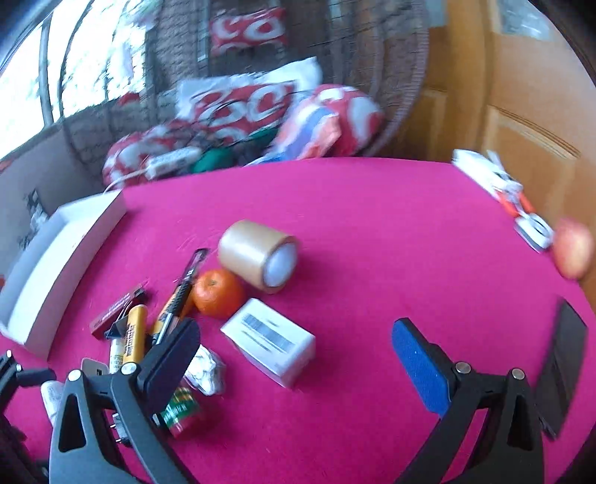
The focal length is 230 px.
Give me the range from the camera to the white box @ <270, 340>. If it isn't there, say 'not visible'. about 0.133 meters
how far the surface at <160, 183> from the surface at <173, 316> about 0.396 meters
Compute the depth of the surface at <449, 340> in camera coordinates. about 0.146 meters
